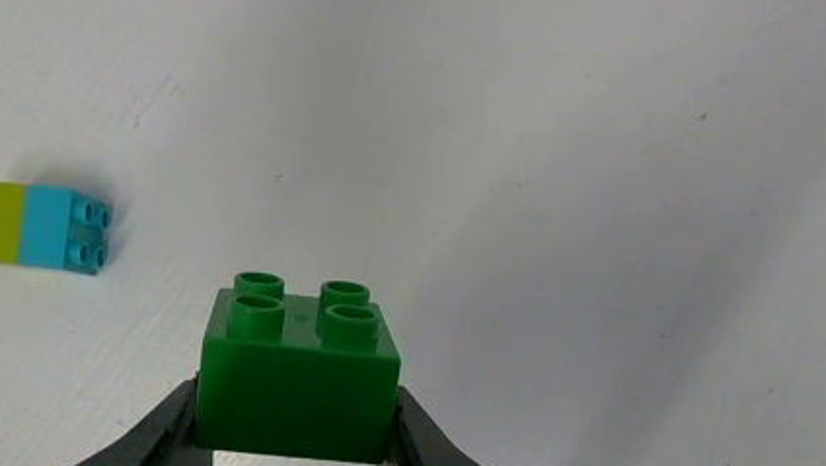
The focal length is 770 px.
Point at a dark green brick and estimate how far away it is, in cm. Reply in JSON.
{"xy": [297, 369], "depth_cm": 12.0}
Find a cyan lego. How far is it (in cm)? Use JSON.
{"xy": [67, 223], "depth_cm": 28.9}
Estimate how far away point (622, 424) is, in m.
0.29
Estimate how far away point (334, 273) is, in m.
0.31
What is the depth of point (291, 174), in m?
0.31
